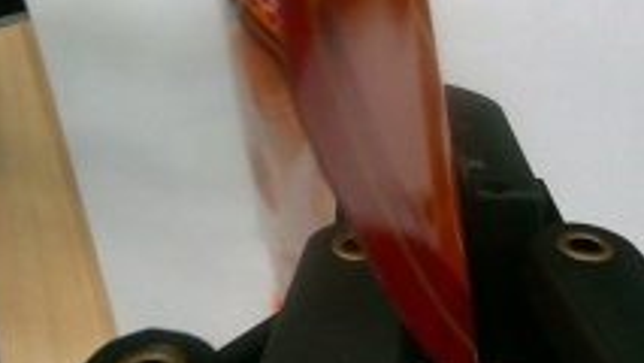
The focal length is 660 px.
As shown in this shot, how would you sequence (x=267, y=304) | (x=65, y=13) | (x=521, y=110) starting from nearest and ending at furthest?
(x=267, y=304) < (x=521, y=110) < (x=65, y=13)

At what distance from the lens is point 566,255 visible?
0.232 ft

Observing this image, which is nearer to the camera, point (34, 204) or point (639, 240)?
point (639, 240)

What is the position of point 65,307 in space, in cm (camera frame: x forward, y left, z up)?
(35.9, 13.2, -6.4)

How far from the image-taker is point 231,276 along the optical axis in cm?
34.2

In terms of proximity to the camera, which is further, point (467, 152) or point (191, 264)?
point (191, 264)

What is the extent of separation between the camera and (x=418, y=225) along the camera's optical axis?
6.8 centimetres

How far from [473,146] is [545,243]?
2.0cm

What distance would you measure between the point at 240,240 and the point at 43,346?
108 mm

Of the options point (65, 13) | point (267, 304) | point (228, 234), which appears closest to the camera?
point (267, 304)

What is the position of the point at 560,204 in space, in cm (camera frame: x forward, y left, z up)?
(35.1, -13.0, -1.2)

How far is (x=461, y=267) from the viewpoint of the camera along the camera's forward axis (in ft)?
0.239

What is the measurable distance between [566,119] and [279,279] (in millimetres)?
198

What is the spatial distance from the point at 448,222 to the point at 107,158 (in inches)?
14.22

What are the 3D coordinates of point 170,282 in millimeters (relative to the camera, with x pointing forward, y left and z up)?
(344, 75, -50)

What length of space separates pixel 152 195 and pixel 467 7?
0.852ft

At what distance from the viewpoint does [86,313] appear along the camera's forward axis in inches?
14.01

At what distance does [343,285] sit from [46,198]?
0.375 m

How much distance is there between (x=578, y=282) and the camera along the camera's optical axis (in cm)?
6.6

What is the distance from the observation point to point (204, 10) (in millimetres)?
495

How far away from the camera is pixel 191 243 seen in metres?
0.359

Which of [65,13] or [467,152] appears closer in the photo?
[467,152]

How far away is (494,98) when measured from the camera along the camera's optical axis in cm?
40.9
